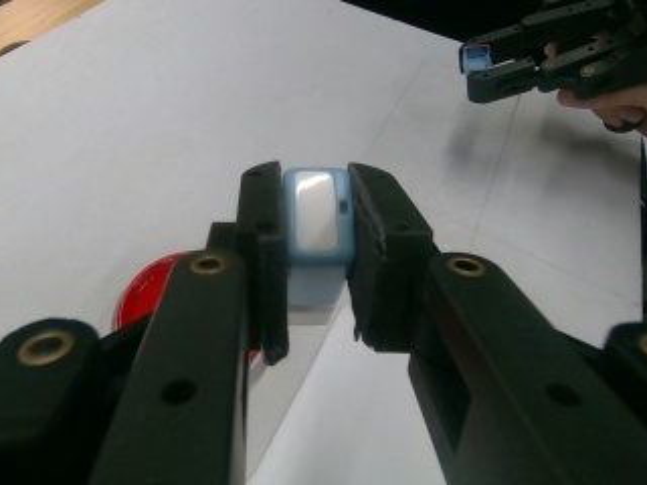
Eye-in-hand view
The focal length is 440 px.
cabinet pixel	no cabinet in this image
